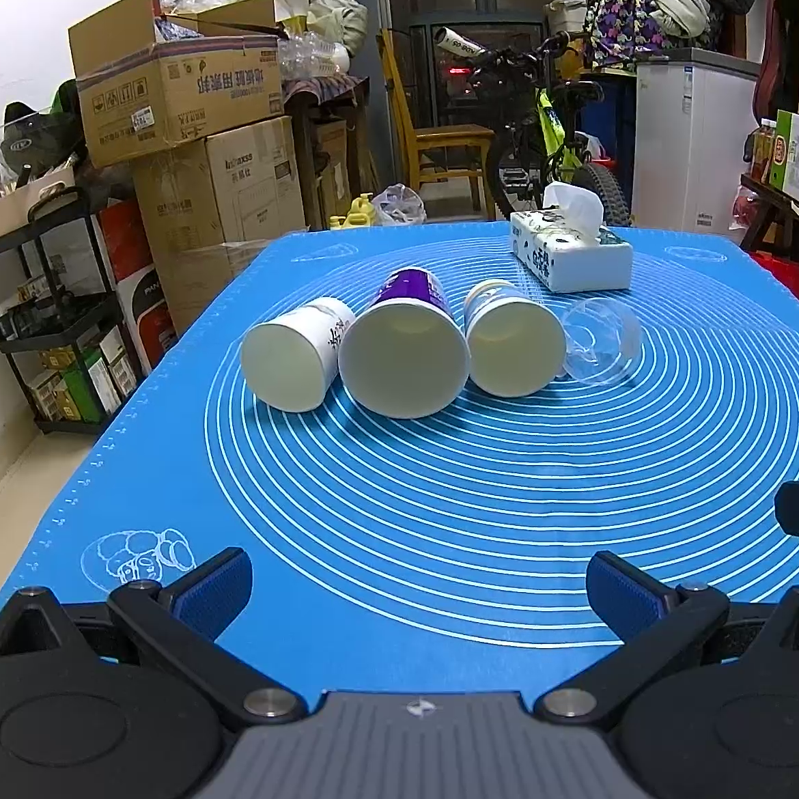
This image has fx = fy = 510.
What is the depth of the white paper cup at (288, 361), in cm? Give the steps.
Actual size ~ 7.5 cm
Endpoints: (274, 407), (306, 304)
Size in the image = sqrt((306 - 274)**2 + (407 - 304)**2) = 108 px
Depth = focal length * actual size / size in the image = 510 * 7.5 / 108 = 35.4 cm
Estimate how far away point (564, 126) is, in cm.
105.5
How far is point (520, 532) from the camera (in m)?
0.253
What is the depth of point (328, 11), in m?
1.396
